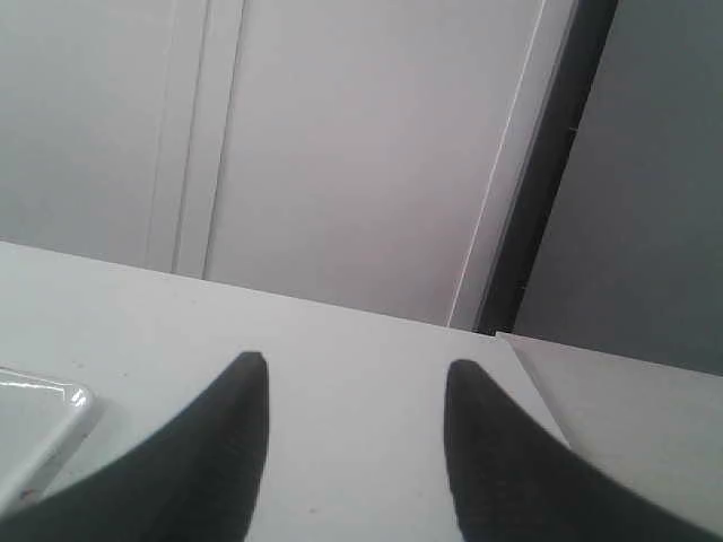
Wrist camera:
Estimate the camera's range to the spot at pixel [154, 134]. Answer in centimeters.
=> I'd estimate 85.3 cm.
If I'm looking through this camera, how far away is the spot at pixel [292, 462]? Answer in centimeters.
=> Its depth is about 42.3 cm.
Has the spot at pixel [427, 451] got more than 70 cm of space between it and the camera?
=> no
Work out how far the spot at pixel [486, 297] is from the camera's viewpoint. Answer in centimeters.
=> I'd estimate 94.3 cm.
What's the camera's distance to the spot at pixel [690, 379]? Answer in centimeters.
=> Roughly 74.3 cm from the viewpoint.
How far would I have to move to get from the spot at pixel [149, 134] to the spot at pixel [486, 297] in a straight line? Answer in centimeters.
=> Approximately 59.9 cm.
